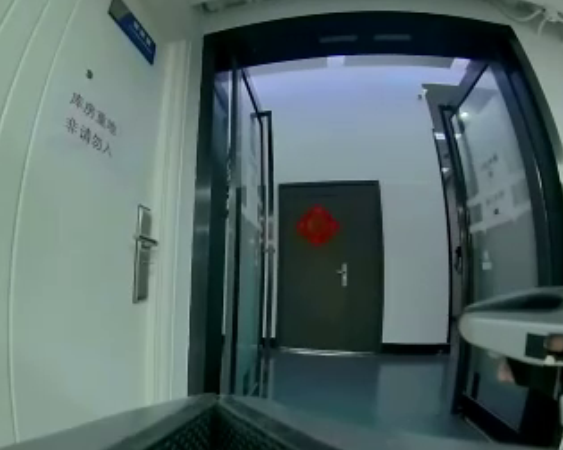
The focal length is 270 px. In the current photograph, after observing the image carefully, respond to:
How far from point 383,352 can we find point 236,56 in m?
3.764

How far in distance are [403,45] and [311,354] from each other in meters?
3.472

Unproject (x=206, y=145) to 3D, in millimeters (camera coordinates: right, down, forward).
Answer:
(-367, -413, 1323)

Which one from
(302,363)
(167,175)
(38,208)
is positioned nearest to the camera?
(38,208)

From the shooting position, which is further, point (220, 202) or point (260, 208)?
point (260, 208)

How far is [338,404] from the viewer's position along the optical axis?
75.39 inches

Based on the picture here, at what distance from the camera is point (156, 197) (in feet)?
3.116

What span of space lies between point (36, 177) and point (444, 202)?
4502 millimetres

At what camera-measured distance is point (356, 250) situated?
3.783m

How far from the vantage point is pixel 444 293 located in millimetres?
3605

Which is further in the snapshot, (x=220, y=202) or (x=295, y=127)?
(x=295, y=127)

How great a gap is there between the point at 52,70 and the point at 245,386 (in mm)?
1745

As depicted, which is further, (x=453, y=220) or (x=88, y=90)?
(x=453, y=220)

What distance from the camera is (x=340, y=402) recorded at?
1.937 m

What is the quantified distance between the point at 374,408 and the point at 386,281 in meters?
2.066

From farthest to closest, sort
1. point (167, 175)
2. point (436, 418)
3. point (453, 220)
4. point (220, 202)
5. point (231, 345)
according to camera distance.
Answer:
1. point (453, 220)
2. point (436, 418)
3. point (220, 202)
4. point (231, 345)
5. point (167, 175)

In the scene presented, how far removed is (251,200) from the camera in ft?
5.527

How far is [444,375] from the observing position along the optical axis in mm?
2466

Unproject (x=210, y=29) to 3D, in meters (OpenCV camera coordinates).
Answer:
(-0.399, -1.300, 1.557)

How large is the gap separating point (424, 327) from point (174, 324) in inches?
144.44

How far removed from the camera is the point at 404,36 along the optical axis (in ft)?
5.000

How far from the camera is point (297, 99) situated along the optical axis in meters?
4.303

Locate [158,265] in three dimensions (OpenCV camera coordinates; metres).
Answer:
(-0.444, 0.143, 0.899)
